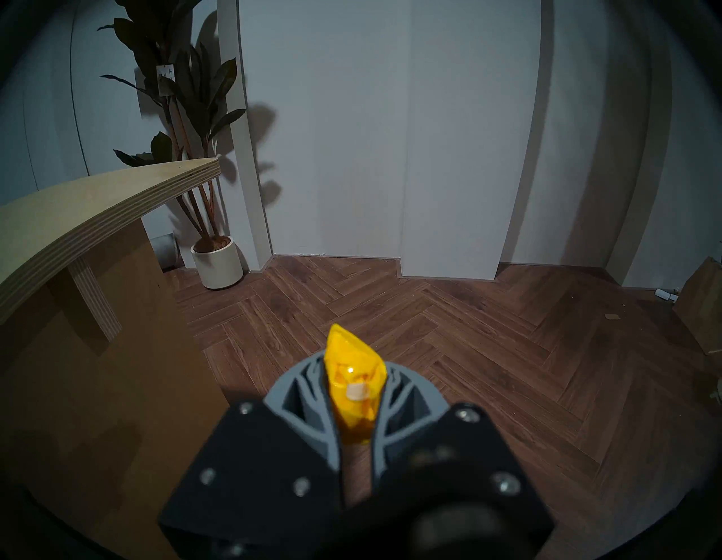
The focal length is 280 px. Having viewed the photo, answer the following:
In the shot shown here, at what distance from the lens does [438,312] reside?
1.204 meters

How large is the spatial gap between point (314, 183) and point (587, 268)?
1.679m

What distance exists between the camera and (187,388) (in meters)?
0.374

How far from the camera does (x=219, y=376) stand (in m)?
0.938

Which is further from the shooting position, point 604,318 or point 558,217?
point 558,217

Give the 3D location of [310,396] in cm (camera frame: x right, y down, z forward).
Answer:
(-1.5, 3.6, 8.4)

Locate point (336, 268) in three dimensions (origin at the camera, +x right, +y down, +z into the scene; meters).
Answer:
(-0.118, -0.063, 1.534)

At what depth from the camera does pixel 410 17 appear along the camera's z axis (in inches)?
38.43

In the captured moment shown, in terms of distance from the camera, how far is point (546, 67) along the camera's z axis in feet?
3.321

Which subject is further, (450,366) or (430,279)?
(430,279)

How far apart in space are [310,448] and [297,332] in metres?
1.097

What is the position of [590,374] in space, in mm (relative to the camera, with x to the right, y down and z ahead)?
(856, 346, 874)

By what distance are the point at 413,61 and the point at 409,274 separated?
957 mm

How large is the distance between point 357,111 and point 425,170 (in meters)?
0.436

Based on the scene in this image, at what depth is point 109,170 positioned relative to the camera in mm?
1487

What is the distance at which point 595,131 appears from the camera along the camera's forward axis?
3.655 feet

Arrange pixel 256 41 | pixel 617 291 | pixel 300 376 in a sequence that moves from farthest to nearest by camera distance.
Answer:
pixel 617 291
pixel 256 41
pixel 300 376

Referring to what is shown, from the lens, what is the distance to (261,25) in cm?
105.0

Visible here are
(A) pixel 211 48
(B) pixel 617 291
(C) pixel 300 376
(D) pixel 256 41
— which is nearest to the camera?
(C) pixel 300 376

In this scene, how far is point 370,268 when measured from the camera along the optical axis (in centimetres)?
152.5

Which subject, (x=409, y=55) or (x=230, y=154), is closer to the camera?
(x=409, y=55)

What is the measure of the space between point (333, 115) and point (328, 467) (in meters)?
1.458

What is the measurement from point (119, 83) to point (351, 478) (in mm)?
2180
